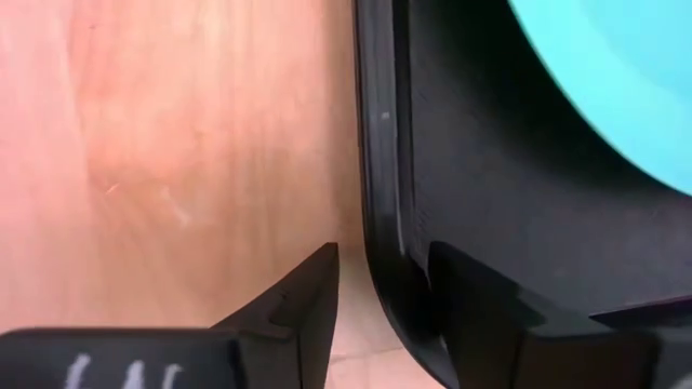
Looking at the wrist feed, should the fingers be moved up or down to point at the black tray located at x=381, y=162?
A) up B) down
Answer: A
Homework: given the wrist camera view, must the robot's hand move up or down to point directly at the turquoise plate located at x=616, y=65?
A) down B) up
Answer: B
Is the turquoise plate located at x=616, y=65 left or right of the gripper, and by how much?
A) 0.070 m right B) 0.070 m left
Answer: A
What is the depth gap between the gripper fingertips and the turquoise plate located at x=616, y=65, along the approach direction only?
A) 0.028 m B) 0.097 m C) 0.015 m D) 0.052 m
Answer: C
For the black tray located at x=381, y=162, what's the left/right correction for the gripper (metres)?
Answer: 0.002 m left
